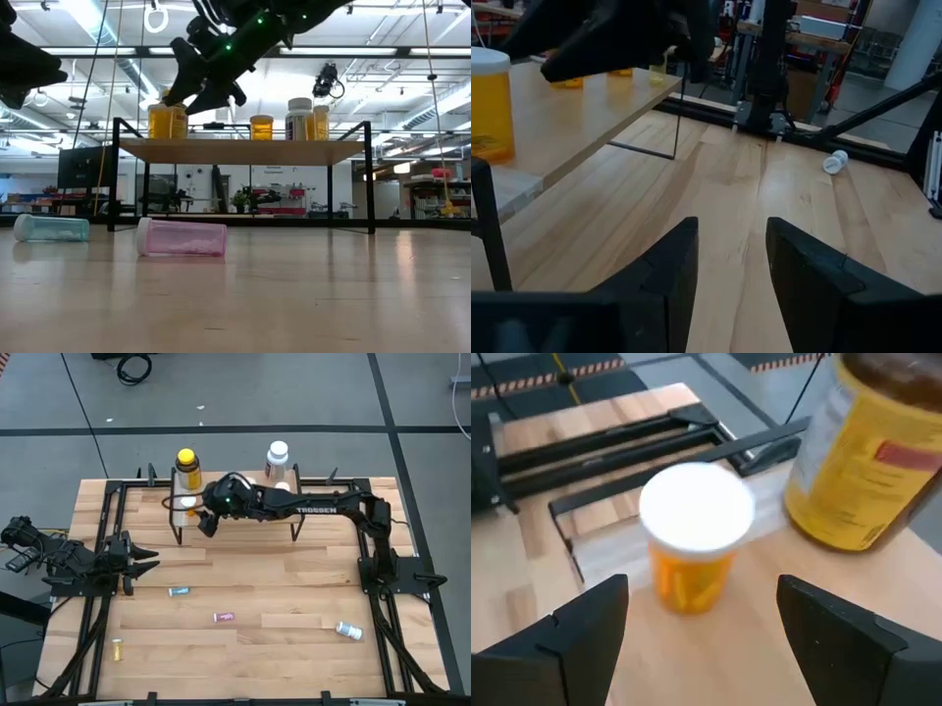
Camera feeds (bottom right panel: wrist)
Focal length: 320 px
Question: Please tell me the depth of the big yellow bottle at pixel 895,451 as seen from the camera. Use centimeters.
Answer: Close to 14 centimeters.

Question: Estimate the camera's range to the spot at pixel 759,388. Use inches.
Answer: About 93 inches.

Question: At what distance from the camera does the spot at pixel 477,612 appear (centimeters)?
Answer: It's about 30 centimeters away.

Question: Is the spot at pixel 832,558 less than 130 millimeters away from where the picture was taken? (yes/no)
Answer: no

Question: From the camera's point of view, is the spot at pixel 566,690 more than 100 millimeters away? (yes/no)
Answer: no

